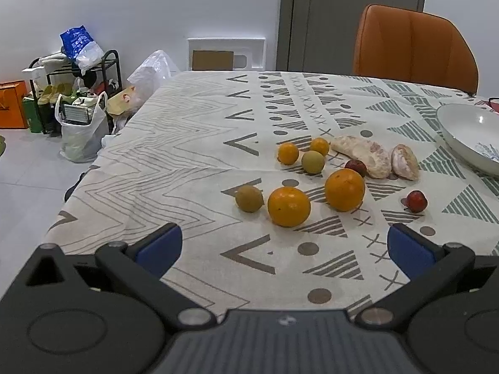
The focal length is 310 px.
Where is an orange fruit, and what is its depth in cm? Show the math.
Position in the image: (288, 205)
Edges: (267, 207), (310, 207)
Apparent size = 310 - 267 = 43 px
Actual size: about 3.9 cm
Distance = focal length * actual size / apparent size = 310 * 3.9 / 43 = 28.1 cm
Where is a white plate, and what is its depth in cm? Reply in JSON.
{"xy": [497, 147], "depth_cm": 44.7}
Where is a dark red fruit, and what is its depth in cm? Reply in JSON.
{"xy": [415, 201], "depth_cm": 30.2}
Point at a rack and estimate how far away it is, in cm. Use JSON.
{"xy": [104, 65], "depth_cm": 153.7}
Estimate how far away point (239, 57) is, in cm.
177.1
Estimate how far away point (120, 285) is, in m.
0.071
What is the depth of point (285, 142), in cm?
39.9
